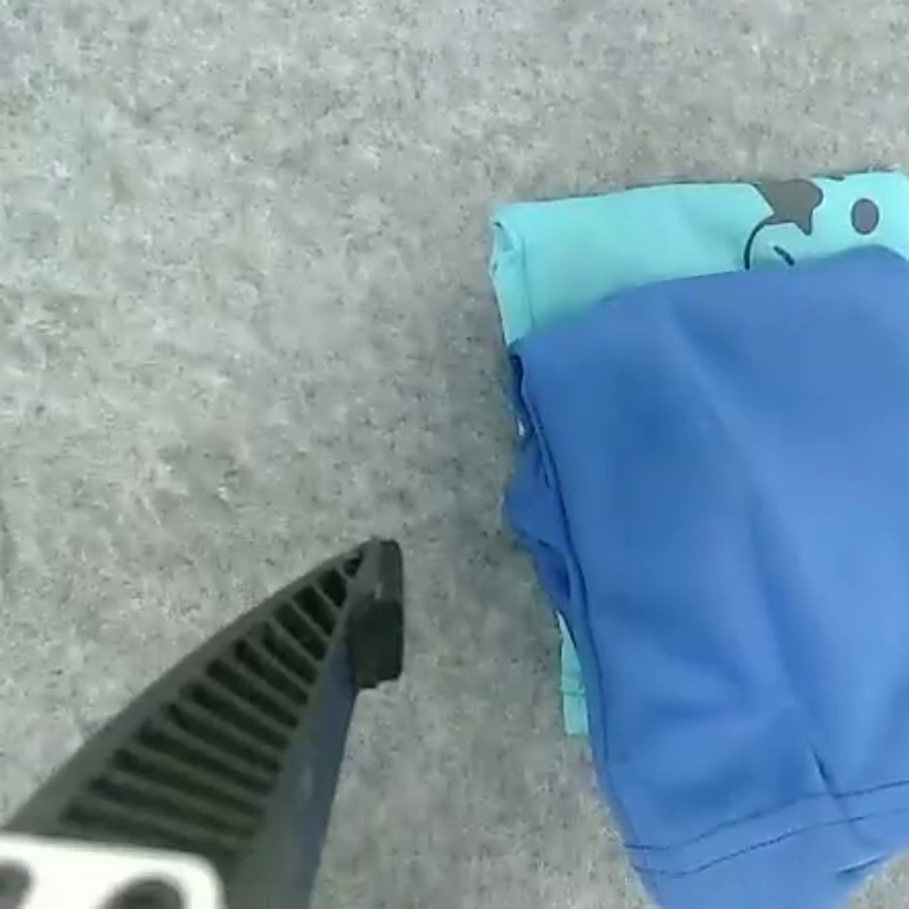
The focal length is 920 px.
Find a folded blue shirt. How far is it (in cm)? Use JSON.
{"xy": [781, 562], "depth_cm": 23.8}
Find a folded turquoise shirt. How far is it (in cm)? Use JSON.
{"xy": [658, 235], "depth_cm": 27.5}
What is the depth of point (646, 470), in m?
0.23
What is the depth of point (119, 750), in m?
0.09
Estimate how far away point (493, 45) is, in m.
0.30
